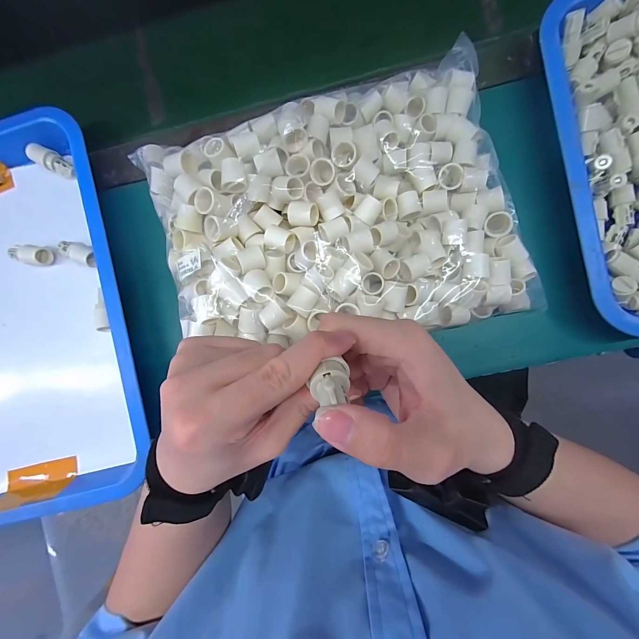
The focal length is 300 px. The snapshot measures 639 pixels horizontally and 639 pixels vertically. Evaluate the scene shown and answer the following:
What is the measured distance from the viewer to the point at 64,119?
32.7 centimetres

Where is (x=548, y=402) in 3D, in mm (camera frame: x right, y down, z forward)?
(839, 307, 1086)

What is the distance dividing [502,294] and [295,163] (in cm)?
23.0

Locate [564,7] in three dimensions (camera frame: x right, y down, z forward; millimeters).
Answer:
(234, -298, 283)

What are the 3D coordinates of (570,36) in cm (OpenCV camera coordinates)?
(23.8, -26.9, 28.1)

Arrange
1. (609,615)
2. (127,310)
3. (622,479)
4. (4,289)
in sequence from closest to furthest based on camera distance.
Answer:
(609,615)
(622,479)
(127,310)
(4,289)

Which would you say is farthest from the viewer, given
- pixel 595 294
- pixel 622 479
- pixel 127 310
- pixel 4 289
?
pixel 4 289

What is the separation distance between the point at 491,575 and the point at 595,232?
0.302m

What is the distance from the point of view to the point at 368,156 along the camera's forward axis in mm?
277

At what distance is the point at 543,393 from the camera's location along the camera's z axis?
3.571 feet

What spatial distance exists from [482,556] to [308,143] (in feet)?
1.098

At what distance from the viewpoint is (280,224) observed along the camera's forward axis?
0.958 ft

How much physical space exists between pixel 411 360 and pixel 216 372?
0.099 meters

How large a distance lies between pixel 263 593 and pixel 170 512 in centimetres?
8.3

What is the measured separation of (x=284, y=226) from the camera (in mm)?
295

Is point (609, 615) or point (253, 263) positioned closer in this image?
point (609, 615)

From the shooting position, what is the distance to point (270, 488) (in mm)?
311

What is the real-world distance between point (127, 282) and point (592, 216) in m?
0.495

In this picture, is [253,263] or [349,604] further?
[253,263]

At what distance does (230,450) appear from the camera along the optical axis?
14.6 centimetres

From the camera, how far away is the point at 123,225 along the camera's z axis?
1.191 ft

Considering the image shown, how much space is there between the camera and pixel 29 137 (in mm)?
342

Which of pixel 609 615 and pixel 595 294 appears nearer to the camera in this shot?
pixel 609 615
